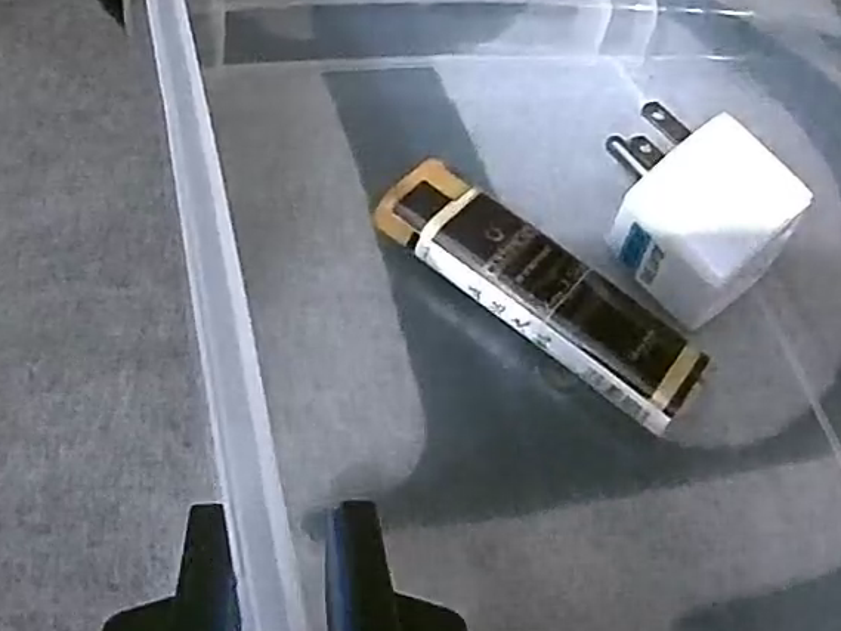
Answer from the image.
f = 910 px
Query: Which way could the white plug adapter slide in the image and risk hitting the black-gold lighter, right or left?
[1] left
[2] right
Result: [1] left
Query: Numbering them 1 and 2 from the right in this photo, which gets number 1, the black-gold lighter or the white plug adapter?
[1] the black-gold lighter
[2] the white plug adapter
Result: [2] the white plug adapter
